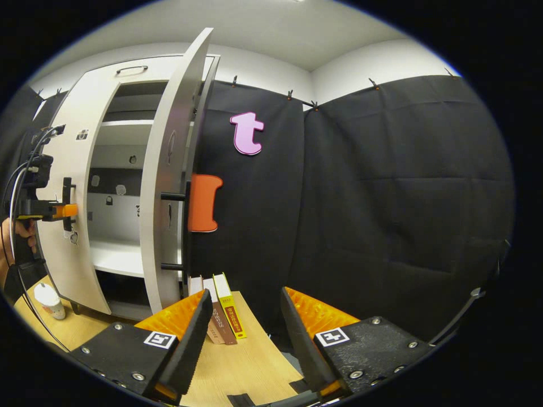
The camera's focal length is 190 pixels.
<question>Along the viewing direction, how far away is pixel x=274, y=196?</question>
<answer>35.8 in</answer>
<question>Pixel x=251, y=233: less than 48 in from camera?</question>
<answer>yes</answer>
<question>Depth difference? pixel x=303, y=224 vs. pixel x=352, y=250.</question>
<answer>10.4 in</answer>
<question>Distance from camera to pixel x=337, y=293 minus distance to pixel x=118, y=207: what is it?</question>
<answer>8.0 in</answer>
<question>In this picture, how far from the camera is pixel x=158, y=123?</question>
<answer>5.3 in</answer>
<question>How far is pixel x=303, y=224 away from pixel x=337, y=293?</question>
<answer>17.8 in</answer>
